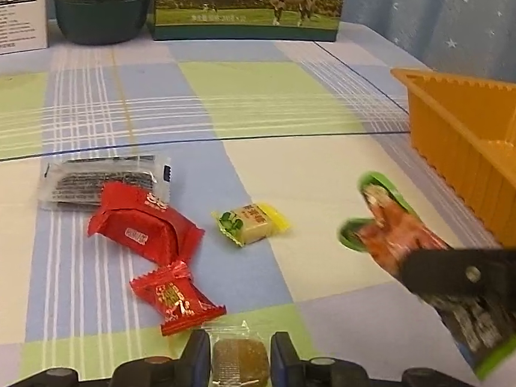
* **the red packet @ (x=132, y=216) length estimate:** 61 mm
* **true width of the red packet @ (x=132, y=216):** 33 mm
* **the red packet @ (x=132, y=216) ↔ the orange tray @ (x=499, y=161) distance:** 245 mm
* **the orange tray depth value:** 275 mm
